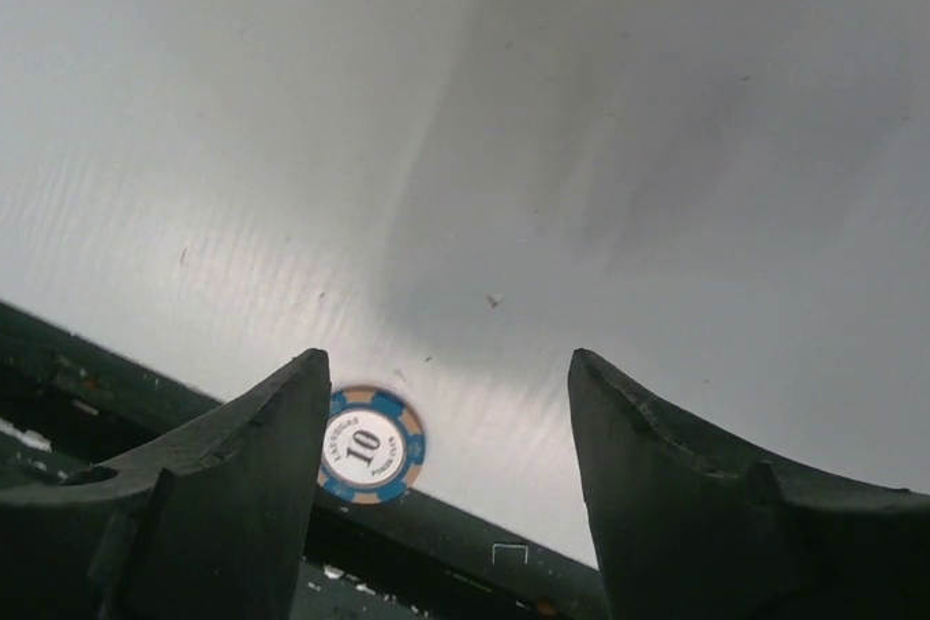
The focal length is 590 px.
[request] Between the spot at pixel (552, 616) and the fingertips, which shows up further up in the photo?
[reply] the fingertips
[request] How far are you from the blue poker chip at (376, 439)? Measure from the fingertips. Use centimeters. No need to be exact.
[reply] about 6cm
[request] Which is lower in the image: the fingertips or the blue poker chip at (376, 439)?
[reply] the blue poker chip at (376, 439)
